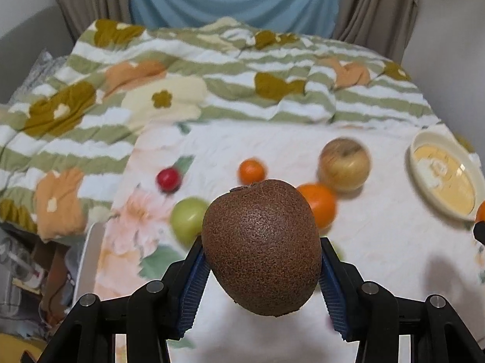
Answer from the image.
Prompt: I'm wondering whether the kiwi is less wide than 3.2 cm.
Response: no

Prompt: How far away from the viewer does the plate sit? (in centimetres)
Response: around 35.8 cm

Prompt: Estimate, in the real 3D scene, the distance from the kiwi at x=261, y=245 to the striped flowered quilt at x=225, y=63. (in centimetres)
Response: around 86.0 cm

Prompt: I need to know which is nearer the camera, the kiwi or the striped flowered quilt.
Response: the kiwi

